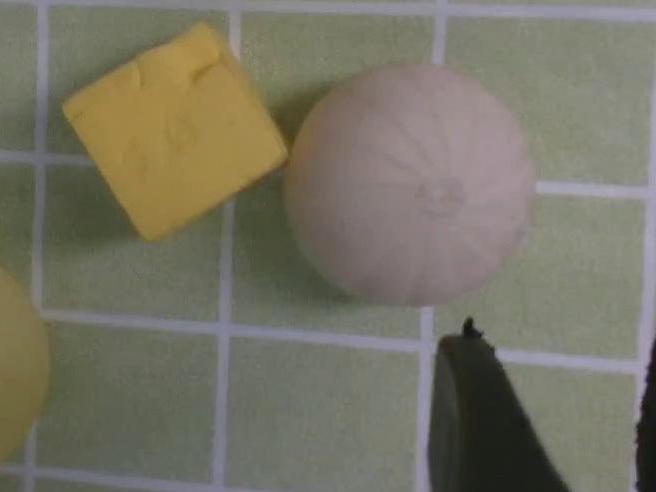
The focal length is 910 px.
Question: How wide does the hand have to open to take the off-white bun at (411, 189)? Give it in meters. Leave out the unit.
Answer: 0.048

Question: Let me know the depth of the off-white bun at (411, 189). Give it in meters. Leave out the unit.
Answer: 0.176

